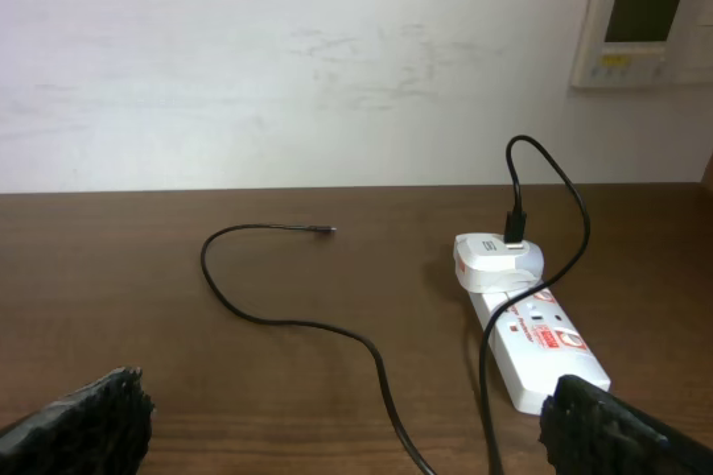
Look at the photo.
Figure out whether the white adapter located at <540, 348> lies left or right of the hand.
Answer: right
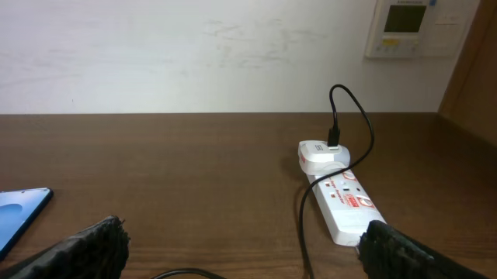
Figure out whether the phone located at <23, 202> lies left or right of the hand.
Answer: left
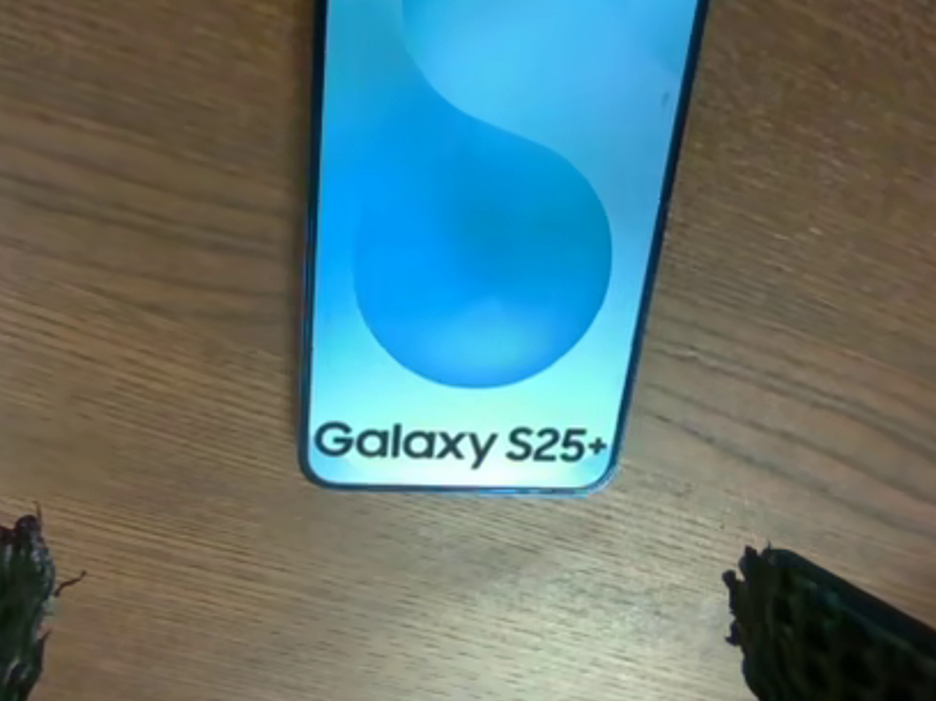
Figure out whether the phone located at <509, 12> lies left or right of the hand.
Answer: right
